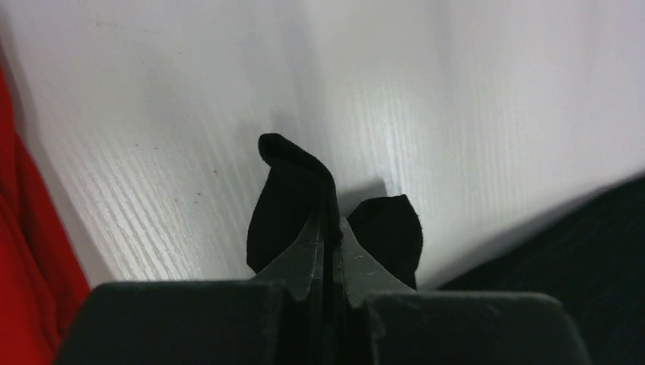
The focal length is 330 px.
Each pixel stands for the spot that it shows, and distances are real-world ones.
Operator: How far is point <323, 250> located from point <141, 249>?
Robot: approx. 4 inches
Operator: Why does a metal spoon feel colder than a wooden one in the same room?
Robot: Metal conducts heat away from your hand faster than wood does.
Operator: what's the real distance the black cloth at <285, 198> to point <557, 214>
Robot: approx. 7 inches
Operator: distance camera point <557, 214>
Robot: approx. 9 inches
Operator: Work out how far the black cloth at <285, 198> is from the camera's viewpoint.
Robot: approx. 7 inches
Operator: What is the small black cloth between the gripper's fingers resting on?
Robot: A pale, wood-grained surface
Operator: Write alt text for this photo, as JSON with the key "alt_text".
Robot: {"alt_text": "A dark gripper at a piece of black cloth on a pale surface, with red fabric on the left and more dark material on the right."}
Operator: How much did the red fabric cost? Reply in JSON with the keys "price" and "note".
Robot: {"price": null, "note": "The photo can't show what the red fabric cost."}
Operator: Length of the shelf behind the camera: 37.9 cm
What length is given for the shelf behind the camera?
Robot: 37.9 cm
